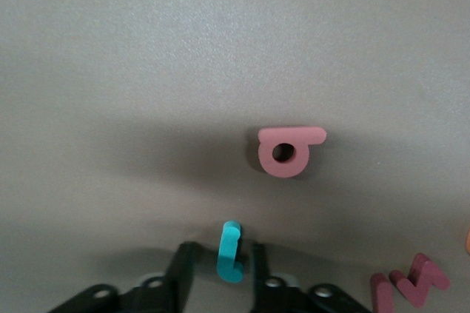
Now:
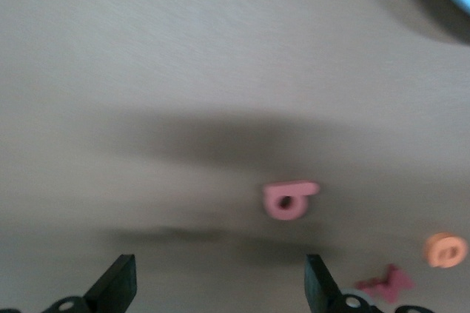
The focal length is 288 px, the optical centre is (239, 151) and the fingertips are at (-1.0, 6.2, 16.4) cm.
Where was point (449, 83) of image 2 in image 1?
out of view
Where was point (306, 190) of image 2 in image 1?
[309, 137]
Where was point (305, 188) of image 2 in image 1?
[308, 134]
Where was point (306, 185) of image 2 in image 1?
[312, 129]
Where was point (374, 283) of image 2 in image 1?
[396, 278]
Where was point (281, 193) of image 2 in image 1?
[279, 139]
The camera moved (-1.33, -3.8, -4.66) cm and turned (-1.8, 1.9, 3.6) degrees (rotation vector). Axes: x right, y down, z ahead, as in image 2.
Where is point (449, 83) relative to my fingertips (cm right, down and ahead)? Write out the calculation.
Same point in image 1: out of view, so can't triangulate
Estimated depth ~ 18.3 cm
Right of the camera ~ 13.6 cm
Down from the camera ~ -4.4 cm
Offset = (right, down, depth) - fingertips = (13.6, -4.4, 18.3) - (-1.0, 6.2, 16.4) = (14.6, -10.6, 1.9) cm
Between the fingers? no
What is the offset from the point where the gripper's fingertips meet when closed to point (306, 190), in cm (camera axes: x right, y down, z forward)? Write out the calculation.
Same point in image 1: (309, 137)
Lens distortion: small
With the camera's turn undone = (309, 137) rotated by (1.8, -1.9, -3.6) degrees = (298, 124)
Disparity in y = 124 - 190 = -66 px
Pixels from centre = 124 - 151 = -27 px
Depth = (focal length * move down - pixels from centre * move ahead) / disparity = (288 * (-3.8) - (-27) * (-4.66)) / (-66) = (-1094.4 - 125.82) / (-66) = -1220.22 / (-66) = 18.5 cm
Right of the camera = (x - centre x) * depth / focal length = (306 - 239) * 18.5 / 288 = 4.3 cm
Down from the camera = (y - centre y) * depth / focal length = (190 - 151) * 18.5 / 288 = 2.5 cm
Offset = (right, down, depth) - fingertips = (4.3, 2.5, 18.5) - (-1.0, 6.2, 16.4) = (5.3, -3.7, 2.1) cm
Between the fingers? no
